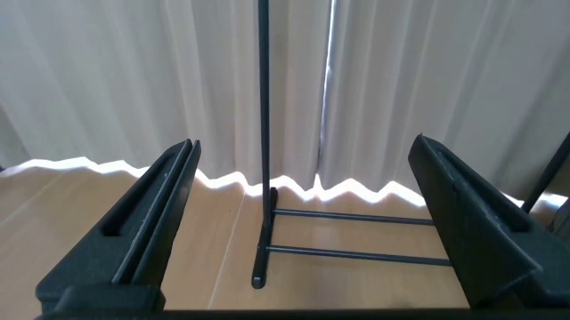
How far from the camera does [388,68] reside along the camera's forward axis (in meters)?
0.873

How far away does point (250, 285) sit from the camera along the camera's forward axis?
2.690 feet

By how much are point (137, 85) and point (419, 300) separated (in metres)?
1.130

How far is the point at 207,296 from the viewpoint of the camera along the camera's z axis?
792mm

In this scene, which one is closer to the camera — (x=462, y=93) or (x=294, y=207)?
(x=462, y=93)

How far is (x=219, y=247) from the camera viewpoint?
0.931 m

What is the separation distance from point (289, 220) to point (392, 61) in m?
0.620

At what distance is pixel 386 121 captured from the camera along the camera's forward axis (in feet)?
3.145

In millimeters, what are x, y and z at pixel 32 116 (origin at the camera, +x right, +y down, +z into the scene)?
(-1018, -179, 1172)

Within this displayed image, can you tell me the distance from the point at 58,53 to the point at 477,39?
4.378ft

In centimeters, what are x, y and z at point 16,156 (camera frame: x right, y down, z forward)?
(-117.3, -1.2, 126.9)

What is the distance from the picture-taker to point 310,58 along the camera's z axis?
89.3 centimetres

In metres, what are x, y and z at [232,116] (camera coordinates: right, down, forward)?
(-0.181, -0.158, 1.065)

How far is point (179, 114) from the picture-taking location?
3.568ft

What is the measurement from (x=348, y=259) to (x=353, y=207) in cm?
23.7

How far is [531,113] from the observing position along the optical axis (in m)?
0.876

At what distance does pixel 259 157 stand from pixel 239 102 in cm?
22.8

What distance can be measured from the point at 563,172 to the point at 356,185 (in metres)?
0.693

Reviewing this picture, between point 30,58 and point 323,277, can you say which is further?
point 30,58

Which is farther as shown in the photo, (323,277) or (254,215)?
(254,215)

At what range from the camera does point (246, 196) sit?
1114 mm
